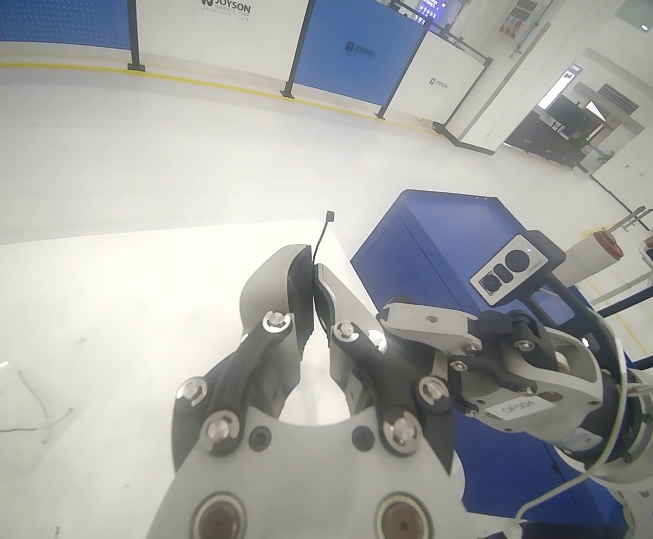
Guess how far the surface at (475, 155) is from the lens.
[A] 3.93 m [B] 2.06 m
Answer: A
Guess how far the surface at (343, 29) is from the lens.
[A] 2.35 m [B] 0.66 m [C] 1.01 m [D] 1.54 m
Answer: A
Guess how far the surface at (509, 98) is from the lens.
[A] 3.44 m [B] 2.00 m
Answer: A
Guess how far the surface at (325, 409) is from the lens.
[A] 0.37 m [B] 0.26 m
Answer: A
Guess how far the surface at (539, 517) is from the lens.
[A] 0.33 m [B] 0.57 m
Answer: A
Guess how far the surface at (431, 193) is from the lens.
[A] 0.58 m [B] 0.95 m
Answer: A
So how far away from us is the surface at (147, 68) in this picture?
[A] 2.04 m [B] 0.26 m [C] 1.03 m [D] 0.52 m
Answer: A
